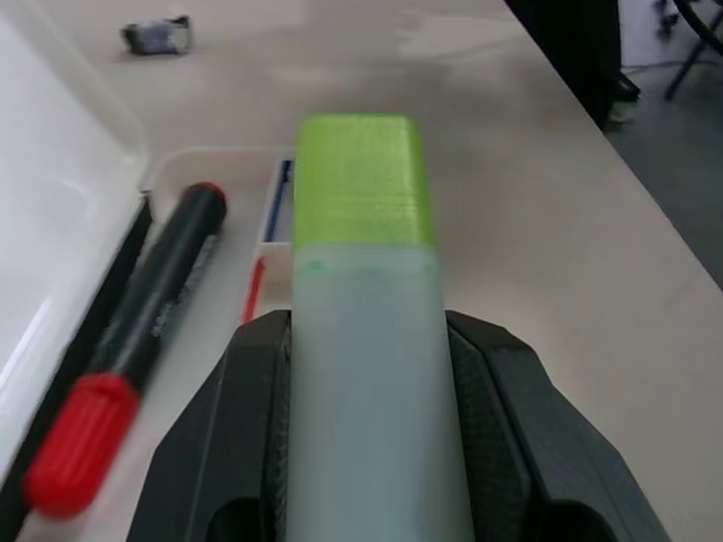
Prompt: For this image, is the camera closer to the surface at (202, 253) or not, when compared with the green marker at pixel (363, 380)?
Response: no

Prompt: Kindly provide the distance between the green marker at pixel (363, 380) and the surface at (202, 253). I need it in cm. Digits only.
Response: 13.4

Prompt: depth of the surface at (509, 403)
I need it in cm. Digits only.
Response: 6.8

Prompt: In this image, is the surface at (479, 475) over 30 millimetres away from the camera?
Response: yes

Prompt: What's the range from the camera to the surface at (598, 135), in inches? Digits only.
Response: 11.2

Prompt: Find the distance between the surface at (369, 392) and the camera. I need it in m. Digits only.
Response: 0.081

